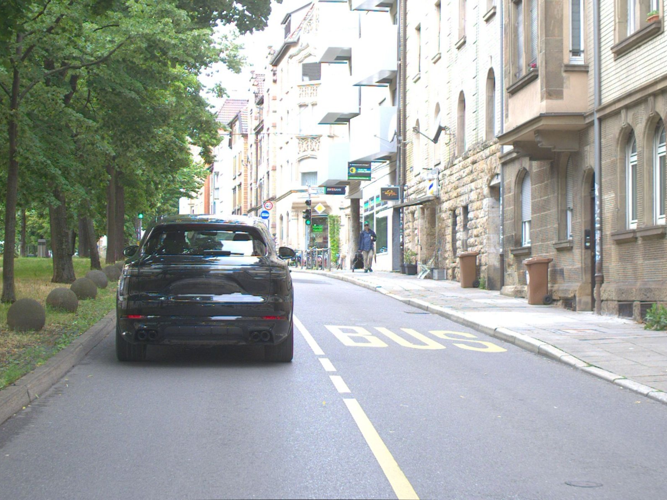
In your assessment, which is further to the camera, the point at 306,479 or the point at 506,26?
the point at 506,26

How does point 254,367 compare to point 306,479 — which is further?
point 254,367

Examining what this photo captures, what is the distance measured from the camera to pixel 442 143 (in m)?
45.7

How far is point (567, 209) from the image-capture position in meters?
28.5

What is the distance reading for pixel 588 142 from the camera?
87.2 feet

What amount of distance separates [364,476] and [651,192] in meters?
15.0

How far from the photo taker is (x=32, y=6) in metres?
16.1

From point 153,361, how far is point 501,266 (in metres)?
21.5

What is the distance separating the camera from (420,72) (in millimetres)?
50528

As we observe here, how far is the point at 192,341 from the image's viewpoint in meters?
14.9

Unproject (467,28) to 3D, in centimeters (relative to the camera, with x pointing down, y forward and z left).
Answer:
(-639, 4160, -389)

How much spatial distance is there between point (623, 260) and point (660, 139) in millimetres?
2679

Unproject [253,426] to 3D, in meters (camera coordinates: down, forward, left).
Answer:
(1.35, 10.94, 0.62)

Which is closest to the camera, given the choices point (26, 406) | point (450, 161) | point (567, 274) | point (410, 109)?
point (26, 406)

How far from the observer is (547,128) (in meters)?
26.5

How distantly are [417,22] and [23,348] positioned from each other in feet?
119

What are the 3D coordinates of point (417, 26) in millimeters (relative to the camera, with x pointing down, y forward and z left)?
(-7861, 50673, -2991)

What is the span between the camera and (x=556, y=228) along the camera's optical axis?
29.4m

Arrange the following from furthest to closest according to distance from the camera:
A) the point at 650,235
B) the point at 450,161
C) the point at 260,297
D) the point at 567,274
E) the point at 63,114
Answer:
the point at 450,161 → the point at 567,274 → the point at 63,114 → the point at 650,235 → the point at 260,297

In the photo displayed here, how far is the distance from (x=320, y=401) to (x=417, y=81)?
38718 millimetres

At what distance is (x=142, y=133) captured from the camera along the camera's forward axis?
33.4 meters

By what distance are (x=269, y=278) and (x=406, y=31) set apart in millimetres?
36802

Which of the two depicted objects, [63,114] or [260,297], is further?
[63,114]
